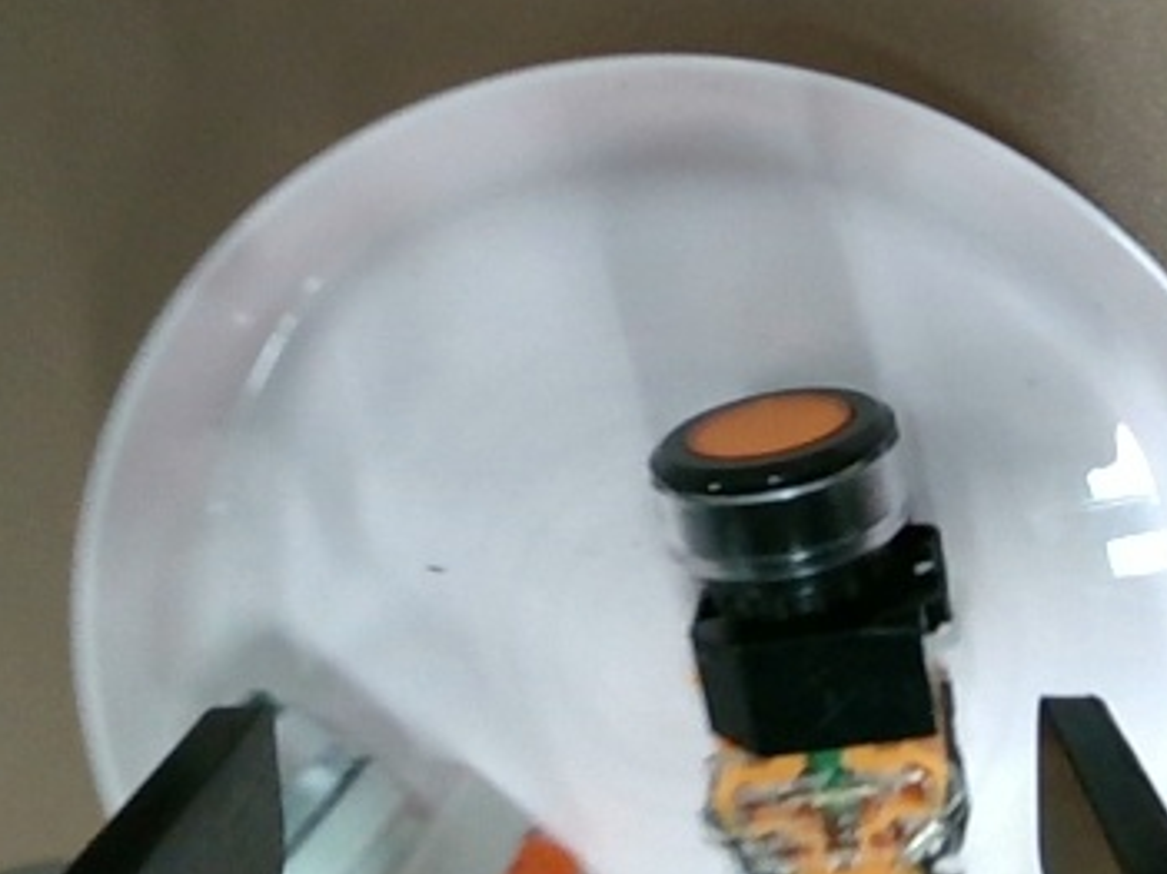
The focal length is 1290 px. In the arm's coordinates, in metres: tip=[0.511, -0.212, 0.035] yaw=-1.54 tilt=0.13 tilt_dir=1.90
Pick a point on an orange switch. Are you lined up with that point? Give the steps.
Orange switch: pixel (802, 633)
Where the gripper would land: (677, 668)
Gap right in the picture ≈ 0.017 m
Gap up in the picture ≈ 0.007 m
Picture right, in the arm's axes = (cos(yaw), sin(yaw)) = (cos(-1.54), sin(-1.54)) = (0.031, -1.000)
Picture up, in the arm's axes = (-sin(yaw), cos(yaw)) = (1.000, 0.031)
Move = gap right × picture right + gap up × picture up = 0.017 × (0.031, -1.000) + 0.007 × (1.000, 0.031) = (0.008, -0.017) m
Target = tip + move = (0.511, -0.212) + (0.008, -0.017) = (0.519, -0.229) m
Length of the move = √(0.008² + (-0.017)²) = 0.019 m
Lined up (within 0.02 m)? 0.019 < 0.02, so yes
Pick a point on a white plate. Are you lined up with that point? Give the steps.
White plate: pixel (503, 317)
Where the gripper would land: (677, 668)
Gap right in the picture ≈ -0.030 m
Gap up in the picture ≈ 0.045 m
Picture right, in the arm's axes = (cos(yaw), sin(yaw)) = (cos(-1.54), sin(-1.54)) = (0.031, -1.000)
Picture up, in the arm's axes = (-sin(yaw), cos(yaw)) = (1.000, 0.031)
Move = gap right × picture right + gap up × picture up = -0.030 × (0.031, -1.000) + 0.045 × (1.000, 0.031) = (0.044, 0.031) m
Target = tip + move = (0.511, -0.212) + (0.044, 0.031) = (0.555, -0.181) m
Length of the move = √(0.044² + 0.031²) = 0.054 m
Lined up (within 0.02 m)? 0.054 ≥ 0.02, so no
